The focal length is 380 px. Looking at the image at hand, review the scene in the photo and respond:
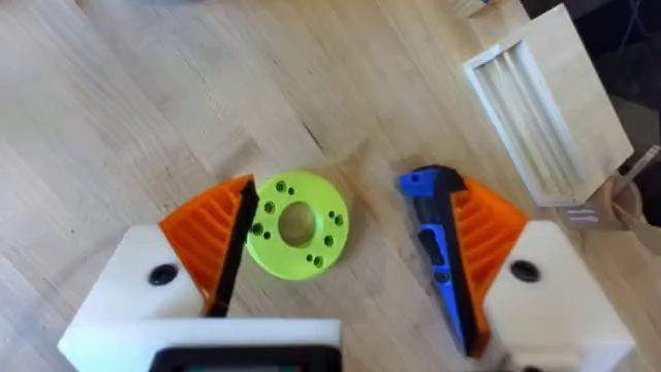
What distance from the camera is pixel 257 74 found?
1.068 ft

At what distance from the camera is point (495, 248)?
0.13 m

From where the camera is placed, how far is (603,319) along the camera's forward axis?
0.334 feet

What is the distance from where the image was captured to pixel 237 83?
318 millimetres

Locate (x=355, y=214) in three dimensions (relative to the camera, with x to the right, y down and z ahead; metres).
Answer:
(0.019, 0.030, 0.342)

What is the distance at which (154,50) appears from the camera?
0.30 meters

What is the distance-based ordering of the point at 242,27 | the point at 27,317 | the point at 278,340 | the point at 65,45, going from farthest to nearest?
the point at 242,27
the point at 65,45
the point at 27,317
the point at 278,340

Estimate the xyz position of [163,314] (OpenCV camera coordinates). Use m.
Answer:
(-0.049, 0.038, 0.107)

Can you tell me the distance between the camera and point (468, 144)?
1.312 feet

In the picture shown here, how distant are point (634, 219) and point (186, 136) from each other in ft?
1.43

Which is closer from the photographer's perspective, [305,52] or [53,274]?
[53,274]

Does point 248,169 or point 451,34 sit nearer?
point 248,169

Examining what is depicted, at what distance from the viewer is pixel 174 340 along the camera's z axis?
0.319 feet

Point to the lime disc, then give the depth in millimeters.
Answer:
(296, 224), 313 millimeters

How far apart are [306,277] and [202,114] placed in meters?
0.15

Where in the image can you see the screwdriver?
(439, 253)

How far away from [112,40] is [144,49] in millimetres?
22

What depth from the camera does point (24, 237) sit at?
9.91 inches

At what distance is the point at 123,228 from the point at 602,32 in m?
1.45
